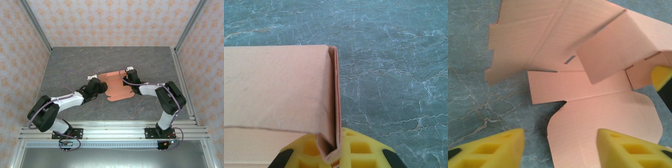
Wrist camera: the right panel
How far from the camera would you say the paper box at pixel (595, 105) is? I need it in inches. 7.5 inches
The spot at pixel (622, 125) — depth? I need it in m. 0.203 meters
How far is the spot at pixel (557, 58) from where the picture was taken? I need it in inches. 5.4 inches
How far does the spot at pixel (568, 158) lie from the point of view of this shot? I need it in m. 0.148 meters
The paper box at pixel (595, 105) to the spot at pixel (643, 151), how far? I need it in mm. 123 millimeters
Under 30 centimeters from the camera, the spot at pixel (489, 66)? Yes
